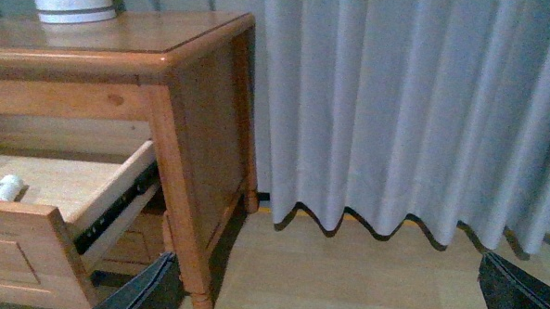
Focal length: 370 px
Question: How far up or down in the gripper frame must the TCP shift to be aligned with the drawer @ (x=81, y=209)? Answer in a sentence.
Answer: The up/down offset of the drawer @ (x=81, y=209) from the tool axis, in the gripper frame, is 5.8 inches down.

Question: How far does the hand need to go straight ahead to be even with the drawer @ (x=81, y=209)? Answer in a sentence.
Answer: The forward offset of the drawer @ (x=81, y=209) from the gripper's fingertips along the gripper's pointing direction is 9.6 inches.

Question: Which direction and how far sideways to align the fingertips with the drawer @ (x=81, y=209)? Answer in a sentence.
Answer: Seen from the wrist camera, the drawer @ (x=81, y=209) is offset from the fingertips by 9.3 inches left.

